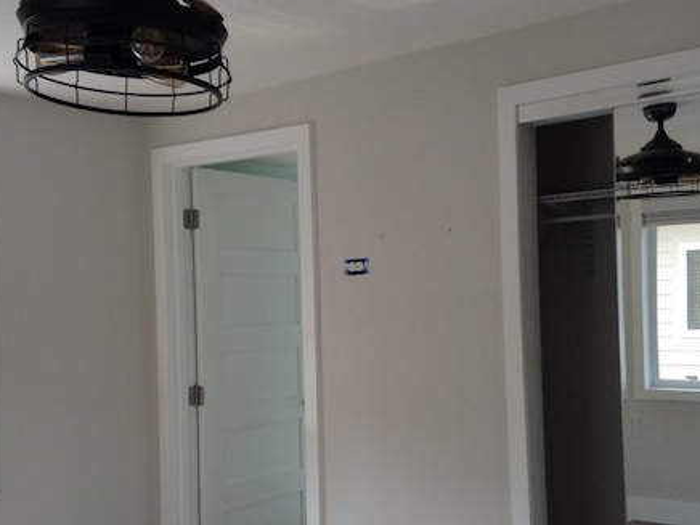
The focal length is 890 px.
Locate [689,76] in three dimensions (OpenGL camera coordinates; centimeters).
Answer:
(103, 57, -271)

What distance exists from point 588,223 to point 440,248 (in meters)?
0.56

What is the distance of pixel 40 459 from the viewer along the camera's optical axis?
12.5 feet

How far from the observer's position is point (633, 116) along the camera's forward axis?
289cm

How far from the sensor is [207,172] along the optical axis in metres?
4.31

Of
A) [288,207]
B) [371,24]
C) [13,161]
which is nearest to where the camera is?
[371,24]

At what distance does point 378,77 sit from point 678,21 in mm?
1143

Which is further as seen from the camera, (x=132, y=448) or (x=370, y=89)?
(x=132, y=448)

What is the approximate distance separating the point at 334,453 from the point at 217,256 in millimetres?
1267

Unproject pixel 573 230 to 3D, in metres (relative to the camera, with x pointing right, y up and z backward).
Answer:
(0.85, 0.12, -3.36)

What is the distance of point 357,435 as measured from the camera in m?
3.45

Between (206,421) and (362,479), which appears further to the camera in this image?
(206,421)

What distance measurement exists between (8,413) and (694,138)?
284cm

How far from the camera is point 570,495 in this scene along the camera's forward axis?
3396mm

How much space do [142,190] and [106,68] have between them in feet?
8.29

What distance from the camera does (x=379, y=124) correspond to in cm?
343

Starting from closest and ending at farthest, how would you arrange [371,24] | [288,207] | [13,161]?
[371,24], [13,161], [288,207]

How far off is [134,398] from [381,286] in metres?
1.48

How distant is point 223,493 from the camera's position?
4257 millimetres

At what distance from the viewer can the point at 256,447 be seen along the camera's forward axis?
445cm

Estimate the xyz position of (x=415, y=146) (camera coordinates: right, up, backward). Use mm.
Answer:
(243, 429, -3323)

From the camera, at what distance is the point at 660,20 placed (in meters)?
2.77

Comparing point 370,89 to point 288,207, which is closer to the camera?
point 370,89
